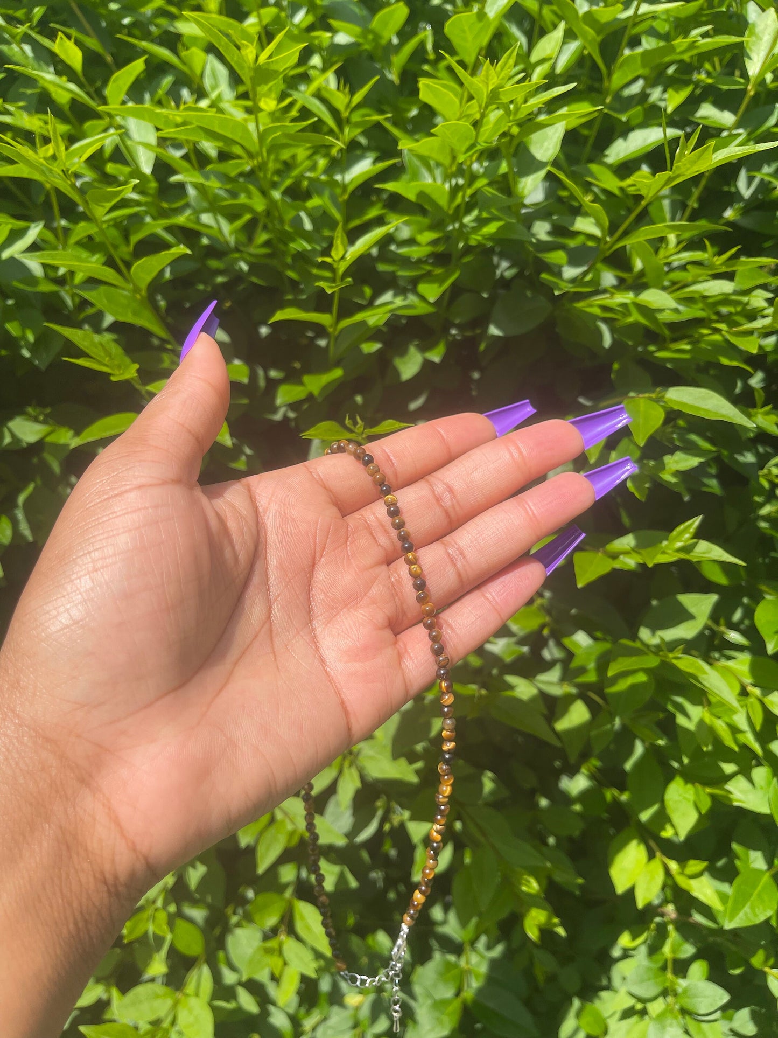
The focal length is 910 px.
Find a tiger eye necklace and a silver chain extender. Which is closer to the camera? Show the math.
Tiger eye necklace: at (442, 768), depth: about 26.8 cm
Silver chain extender: at (387, 977), depth: about 29.7 cm
Compare the depths: 26.8 < 29.7
Closer: tiger eye necklace
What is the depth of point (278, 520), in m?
0.271
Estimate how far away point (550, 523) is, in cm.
27.5
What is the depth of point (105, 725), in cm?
23.6
